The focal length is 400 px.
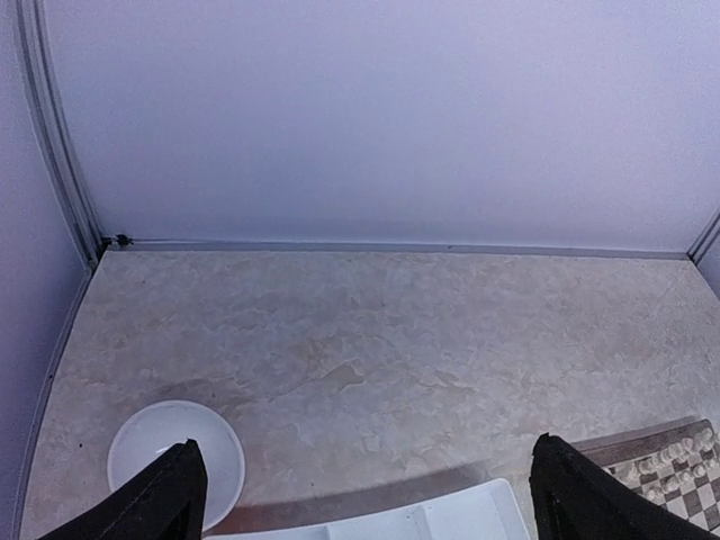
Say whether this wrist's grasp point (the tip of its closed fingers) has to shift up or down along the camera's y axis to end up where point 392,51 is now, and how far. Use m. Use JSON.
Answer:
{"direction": "up", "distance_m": 0.292}

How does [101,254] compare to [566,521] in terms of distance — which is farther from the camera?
[101,254]

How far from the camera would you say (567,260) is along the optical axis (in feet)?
1.949

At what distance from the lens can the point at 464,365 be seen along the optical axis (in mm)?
432

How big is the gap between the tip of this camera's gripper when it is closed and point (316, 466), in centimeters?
27.6

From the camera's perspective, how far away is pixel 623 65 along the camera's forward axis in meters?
0.406

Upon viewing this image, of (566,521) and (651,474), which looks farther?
(651,474)

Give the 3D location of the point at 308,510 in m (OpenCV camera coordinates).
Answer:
(-0.046, 0.210, 0.303)

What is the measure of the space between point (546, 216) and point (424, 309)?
276 millimetres

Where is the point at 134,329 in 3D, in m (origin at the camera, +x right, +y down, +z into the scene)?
(-0.265, 0.069, 0.411)

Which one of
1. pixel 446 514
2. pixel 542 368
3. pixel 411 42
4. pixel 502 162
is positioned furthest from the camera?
pixel 502 162

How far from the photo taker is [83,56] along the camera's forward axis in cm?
33.5

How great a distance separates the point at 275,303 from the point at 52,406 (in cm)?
29.4

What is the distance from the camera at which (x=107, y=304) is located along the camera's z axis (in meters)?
0.429

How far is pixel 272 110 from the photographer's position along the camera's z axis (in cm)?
42.8

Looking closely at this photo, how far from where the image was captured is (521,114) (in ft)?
1.504

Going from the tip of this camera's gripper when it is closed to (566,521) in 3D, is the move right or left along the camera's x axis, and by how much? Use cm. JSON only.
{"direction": "right", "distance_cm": 5.0}

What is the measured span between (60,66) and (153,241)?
285 mm

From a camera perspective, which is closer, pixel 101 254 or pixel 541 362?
pixel 541 362

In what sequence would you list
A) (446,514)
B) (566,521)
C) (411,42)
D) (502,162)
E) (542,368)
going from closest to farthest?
(566,521) < (446,514) < (411,42) < (542,368) < (502,162)

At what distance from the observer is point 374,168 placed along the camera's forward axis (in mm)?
500

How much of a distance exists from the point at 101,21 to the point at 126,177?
0.212 meters

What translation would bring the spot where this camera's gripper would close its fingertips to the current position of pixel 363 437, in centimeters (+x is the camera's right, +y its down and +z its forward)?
(0.1, 11.0, 26.6)

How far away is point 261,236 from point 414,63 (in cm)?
31.4

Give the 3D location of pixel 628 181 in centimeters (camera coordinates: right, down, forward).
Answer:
(44.5, -14.8, 54.8)

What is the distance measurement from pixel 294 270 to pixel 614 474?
45.0cm

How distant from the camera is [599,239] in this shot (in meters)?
0.636
